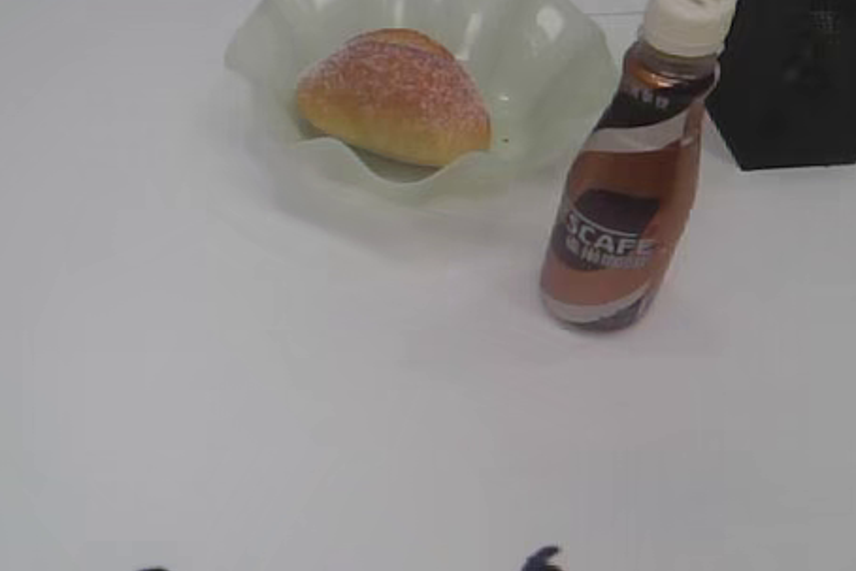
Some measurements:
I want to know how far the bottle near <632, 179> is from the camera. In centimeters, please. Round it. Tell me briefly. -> From the viewpoint of this photo, the bottle near <632, 179> is 39cm away.
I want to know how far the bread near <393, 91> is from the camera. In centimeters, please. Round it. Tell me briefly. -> From the viewpoint of this photo, the bread near <393, 91> is 49cm away.
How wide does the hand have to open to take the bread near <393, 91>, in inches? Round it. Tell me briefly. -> A gripper closing on the bread near <393, 91> needs an opening of about 3in.
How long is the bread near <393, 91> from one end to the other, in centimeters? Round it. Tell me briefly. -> Lengthwise, the bread near <393, 91> comes in at around 10cm.
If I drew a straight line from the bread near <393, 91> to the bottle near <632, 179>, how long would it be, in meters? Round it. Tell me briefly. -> The bottle near <632, 179> lies at a distance from the bread near <393, 91> of about 0.15m.
